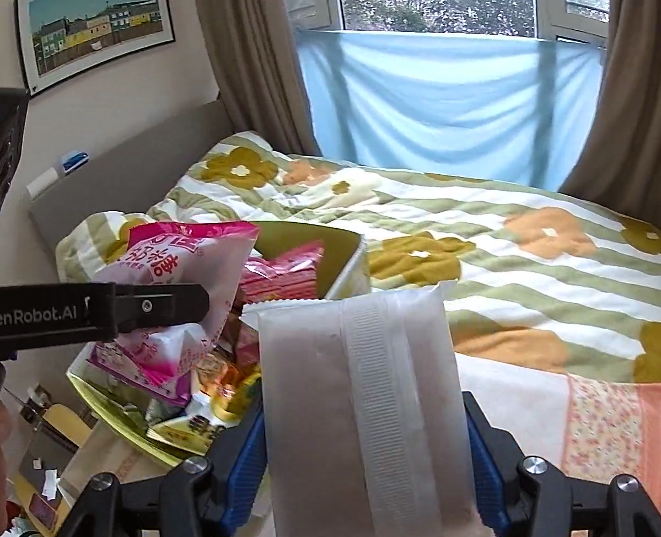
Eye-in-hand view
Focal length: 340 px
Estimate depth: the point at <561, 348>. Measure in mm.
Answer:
About 540 millimetres.
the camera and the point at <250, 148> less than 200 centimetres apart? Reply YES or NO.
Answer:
YES
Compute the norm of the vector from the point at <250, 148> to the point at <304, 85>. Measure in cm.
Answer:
41.0 centimetres or so.
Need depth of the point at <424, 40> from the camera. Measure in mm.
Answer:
1153 millimetres, roughly.
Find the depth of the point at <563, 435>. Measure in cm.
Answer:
Close to 25.9 centimetres.
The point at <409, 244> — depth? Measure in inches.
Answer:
35.3 inches from the camera.
